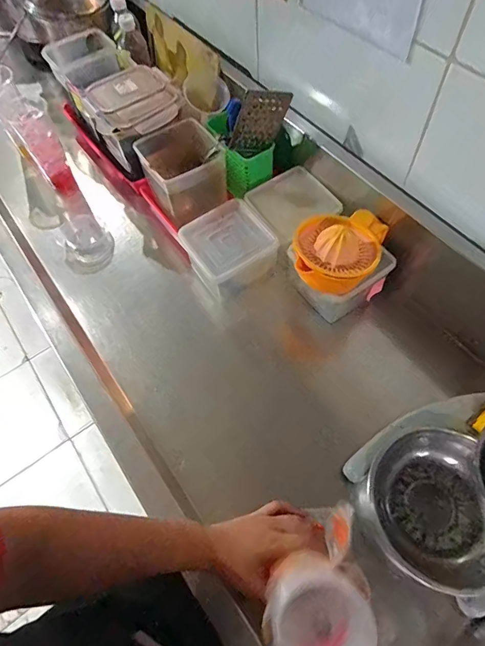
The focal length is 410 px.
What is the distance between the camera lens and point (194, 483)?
0.74 meters

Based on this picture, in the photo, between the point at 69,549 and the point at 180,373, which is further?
the point at 180,373

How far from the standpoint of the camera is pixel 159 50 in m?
0.98

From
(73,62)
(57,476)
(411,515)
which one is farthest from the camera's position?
(57,476)

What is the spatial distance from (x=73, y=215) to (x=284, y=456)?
0.71 meters

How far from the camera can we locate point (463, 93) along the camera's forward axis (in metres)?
0.55

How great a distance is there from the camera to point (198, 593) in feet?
1.76

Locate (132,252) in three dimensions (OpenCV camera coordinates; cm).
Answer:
(-22.4, -14.4, 83.5)

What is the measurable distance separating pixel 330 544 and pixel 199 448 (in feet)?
1.22

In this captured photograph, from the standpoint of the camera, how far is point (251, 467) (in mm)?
755

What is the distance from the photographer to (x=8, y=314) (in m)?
1.83

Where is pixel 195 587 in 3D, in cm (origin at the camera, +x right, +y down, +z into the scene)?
(-6.1, 34.7, 53.8)

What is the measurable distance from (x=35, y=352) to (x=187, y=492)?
1.29 meters

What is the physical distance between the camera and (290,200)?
2.440 feet

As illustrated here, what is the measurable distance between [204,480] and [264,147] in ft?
2.05

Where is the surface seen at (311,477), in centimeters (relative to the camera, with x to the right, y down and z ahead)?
(12.5, 27.9, 73.9)

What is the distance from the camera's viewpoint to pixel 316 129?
0.74 metres

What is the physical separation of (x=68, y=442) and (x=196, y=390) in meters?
1.02

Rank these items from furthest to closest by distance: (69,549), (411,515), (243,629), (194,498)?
(194,498), (411,515), (243,629), (69,549)

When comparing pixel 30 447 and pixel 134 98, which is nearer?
pixel 134 98

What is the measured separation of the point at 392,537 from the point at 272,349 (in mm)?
378

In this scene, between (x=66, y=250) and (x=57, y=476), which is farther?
(x=57, y=476)

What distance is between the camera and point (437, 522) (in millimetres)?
591
